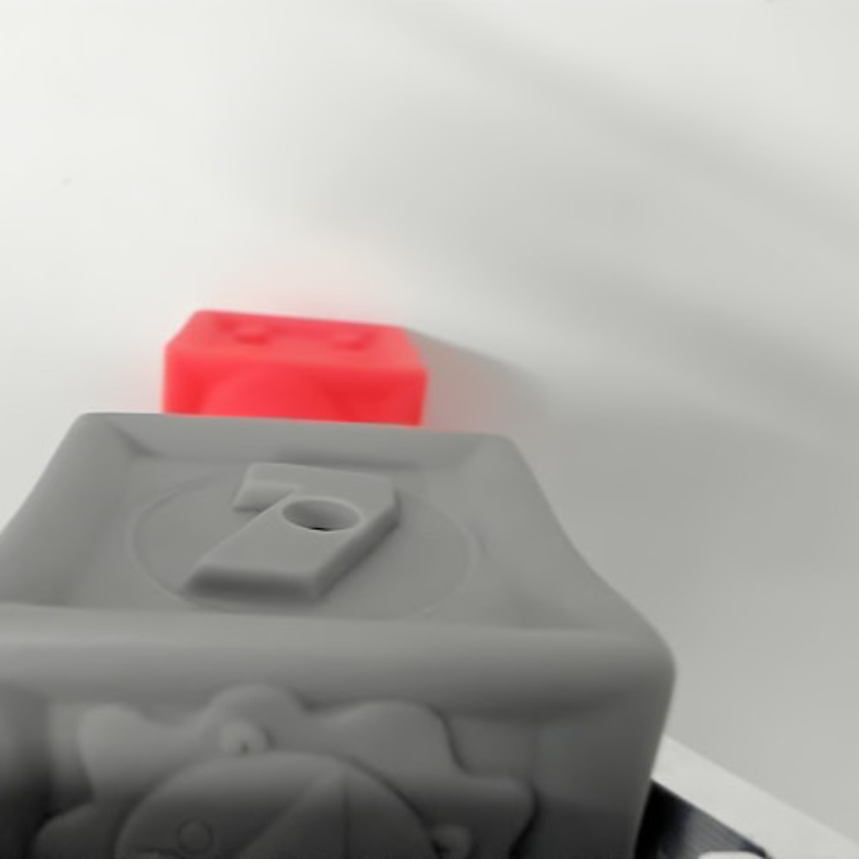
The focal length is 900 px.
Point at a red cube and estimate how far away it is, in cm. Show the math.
Position in the image: (235, 365)
Edge pixels: (165, 361), (426, 374)
Span in the image = sqrt((426 - 165)^2 + (374 - 361)^2) = 261 px
Physical span: about 5.3 cm
Depth = focal length * physical span / span in the image = 900 * 5.3 / 261 = 18.3 cm
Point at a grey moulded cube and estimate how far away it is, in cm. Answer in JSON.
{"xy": [247, 639], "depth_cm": 6.9}
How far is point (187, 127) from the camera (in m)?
0.219
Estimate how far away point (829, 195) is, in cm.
22.5
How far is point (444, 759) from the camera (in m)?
0.072
